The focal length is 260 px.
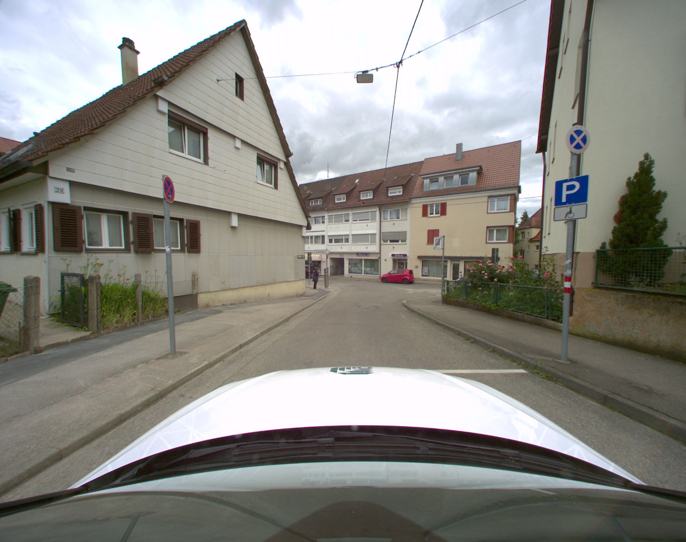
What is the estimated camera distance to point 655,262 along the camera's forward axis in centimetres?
448

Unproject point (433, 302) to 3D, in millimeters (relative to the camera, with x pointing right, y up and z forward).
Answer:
(4293, -1664, 12928)

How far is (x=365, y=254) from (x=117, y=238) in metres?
27.3

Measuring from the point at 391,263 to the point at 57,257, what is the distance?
28.1m

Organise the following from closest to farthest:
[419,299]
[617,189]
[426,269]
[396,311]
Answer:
1. [617,189]
2. [396,311]
3. [419,299]
4. [426,269]

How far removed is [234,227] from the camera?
9832 millimetres

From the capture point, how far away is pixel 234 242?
32.4ft

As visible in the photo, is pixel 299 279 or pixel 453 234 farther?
pixel 453 234

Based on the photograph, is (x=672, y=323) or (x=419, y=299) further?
(x=419, y=299)

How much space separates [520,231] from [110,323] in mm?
47175

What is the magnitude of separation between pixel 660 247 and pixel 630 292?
879 mm

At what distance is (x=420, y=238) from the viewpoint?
29059 mm

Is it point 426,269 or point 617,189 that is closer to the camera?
point 617,189

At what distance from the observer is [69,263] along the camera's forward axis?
5.90 metres

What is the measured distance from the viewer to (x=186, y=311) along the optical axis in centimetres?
806

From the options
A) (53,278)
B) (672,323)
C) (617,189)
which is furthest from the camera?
(53,278)

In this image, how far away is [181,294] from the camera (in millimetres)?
8100

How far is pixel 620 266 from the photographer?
4790 millimetres

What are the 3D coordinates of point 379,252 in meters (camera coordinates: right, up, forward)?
(3.97, 2.10, 31.89)

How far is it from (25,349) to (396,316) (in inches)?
327

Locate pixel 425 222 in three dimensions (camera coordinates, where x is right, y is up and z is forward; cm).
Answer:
(867, 511, 2863)

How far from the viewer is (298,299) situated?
42.3 feet

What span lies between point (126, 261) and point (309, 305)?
20.9 ft
